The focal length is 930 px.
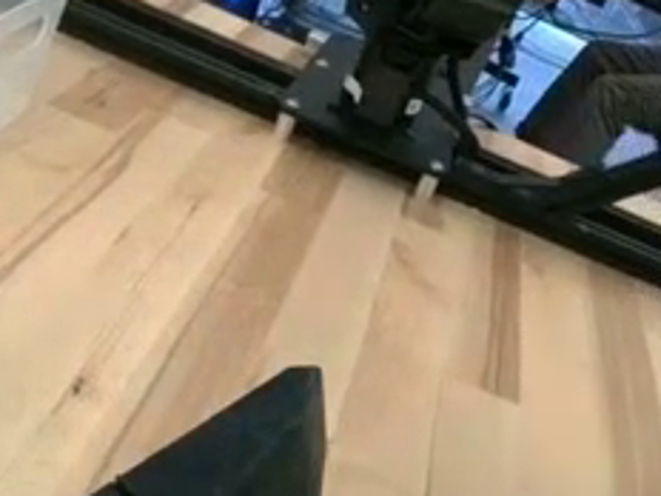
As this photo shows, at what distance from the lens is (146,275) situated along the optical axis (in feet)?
1.490

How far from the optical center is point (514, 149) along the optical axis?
758mm

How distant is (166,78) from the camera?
26.03 inches

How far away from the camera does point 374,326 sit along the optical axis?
0.484 m

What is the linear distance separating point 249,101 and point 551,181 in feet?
0.727

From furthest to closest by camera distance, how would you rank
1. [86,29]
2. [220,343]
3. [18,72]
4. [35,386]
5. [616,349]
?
[86,29], [616,349], [18,72], [220,343], [35,386]

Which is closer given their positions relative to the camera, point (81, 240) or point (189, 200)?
point (81, 240)

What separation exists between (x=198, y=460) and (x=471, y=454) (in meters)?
0.357

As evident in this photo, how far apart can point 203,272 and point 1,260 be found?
9.4 centimetres

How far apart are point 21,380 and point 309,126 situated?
0.322 m

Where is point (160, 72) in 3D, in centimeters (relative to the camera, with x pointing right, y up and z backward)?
(-11.5, 12.2, -66.2)

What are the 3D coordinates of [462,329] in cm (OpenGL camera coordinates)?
(7.5, -4.5, -51.2)

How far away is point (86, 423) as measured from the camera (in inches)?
14.18

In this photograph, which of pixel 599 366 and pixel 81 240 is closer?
pixel 81 240

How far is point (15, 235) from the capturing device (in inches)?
17.56

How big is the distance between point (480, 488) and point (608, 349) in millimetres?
187

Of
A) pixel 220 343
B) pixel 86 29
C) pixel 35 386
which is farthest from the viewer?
pixel 86 29

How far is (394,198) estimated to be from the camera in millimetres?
622

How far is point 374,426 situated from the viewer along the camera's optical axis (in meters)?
0.415

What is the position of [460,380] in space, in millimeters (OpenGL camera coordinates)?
(67, -68, -469)

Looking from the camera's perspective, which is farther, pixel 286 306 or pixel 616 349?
pixel 616 349

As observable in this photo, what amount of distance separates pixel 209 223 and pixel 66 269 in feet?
0.321

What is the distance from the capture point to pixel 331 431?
1.321 feet
